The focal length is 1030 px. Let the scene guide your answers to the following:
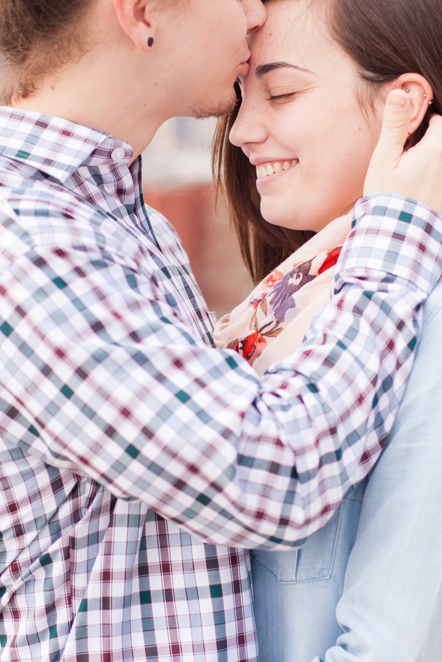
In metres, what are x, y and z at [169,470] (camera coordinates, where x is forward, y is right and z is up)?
(1.30, -0.06, -0.18)

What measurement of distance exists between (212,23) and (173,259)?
1.34 feet

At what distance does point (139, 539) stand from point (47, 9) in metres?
0.80

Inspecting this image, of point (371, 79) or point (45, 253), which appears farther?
point (371, 79)

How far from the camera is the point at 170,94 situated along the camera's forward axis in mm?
1651

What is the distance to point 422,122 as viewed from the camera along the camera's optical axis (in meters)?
1.79

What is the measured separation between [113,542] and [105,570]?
1.6 inches

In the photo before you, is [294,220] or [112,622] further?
[294,220]

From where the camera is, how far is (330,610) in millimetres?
1540

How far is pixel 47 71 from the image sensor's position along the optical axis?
1.60 metres

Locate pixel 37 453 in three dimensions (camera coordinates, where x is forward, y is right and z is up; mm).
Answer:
(1449, -256, -170)

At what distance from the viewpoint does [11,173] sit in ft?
4.86

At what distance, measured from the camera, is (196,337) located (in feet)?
4.72

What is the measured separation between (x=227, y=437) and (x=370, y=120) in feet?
2.44

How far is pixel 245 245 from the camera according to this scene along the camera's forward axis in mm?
2391

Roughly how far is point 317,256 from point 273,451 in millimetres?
595

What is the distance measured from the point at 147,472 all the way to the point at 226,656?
38 centimetres

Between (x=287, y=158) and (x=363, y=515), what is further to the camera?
(x=287, y=158)

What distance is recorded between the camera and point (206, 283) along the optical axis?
21.7 metres

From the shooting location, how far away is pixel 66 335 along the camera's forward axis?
4.34ft

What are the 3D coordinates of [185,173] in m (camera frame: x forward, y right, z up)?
(20.19, -0.70, 3.09)
